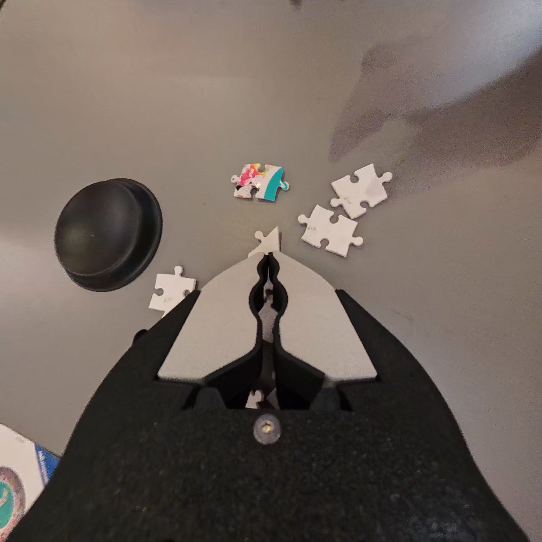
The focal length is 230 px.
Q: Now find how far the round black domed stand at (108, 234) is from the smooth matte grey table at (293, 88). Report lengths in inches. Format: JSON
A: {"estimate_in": 6.8}
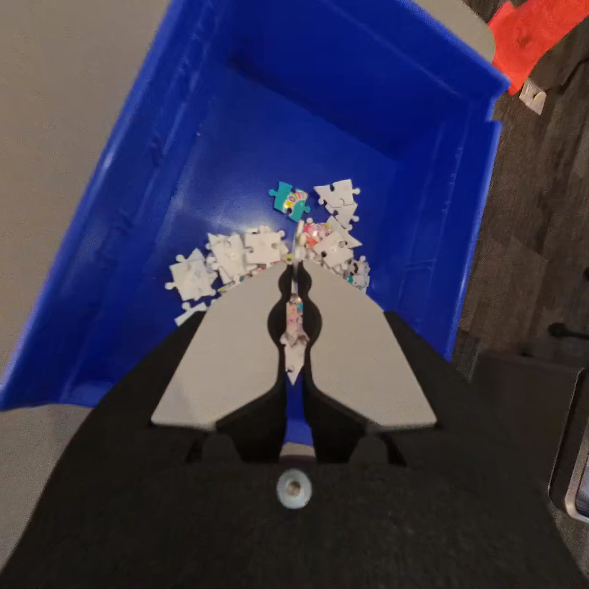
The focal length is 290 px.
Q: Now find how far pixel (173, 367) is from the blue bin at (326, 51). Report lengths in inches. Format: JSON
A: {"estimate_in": 10.1}
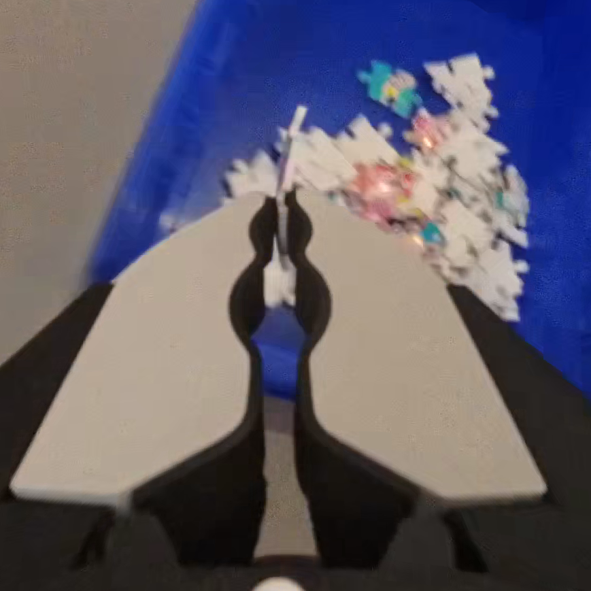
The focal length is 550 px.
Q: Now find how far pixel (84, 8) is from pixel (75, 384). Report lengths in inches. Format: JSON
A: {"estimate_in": 10.3}
